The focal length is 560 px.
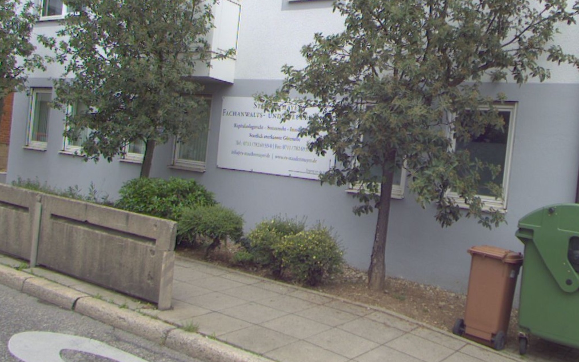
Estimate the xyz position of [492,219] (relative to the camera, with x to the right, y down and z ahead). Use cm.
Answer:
(248, 46, 664)

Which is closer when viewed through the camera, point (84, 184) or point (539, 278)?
point (539, 278)

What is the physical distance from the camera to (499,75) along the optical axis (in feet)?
22.7

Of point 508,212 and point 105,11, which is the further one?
point 105,11

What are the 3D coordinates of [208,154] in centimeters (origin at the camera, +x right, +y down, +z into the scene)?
(-140, -45, 1034)

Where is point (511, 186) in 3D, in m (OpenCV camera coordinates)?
(2.84, 0.06, 6.89)

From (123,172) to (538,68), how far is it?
28.1 feet

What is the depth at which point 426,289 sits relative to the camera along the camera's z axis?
728 centimetres

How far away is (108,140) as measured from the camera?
1031 cm

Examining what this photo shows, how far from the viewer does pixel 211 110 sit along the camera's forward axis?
10.5 metres

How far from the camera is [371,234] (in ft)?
26.7

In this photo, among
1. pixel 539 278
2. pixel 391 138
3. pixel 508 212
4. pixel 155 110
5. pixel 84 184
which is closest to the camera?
pixel 539 278

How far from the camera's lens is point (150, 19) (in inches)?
347

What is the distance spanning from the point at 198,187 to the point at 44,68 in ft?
19.2

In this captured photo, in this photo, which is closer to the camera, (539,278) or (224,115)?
(539,278)

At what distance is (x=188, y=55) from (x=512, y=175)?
494 cm

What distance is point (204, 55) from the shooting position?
8839 millimetres

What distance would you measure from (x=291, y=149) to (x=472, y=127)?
11.7 ft

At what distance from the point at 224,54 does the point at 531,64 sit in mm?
5470

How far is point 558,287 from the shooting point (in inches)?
186

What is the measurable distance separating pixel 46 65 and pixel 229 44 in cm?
592

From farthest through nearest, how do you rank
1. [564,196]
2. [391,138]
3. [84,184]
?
[84,184] → [564,196] → [391,138]

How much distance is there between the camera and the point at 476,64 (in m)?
6.16
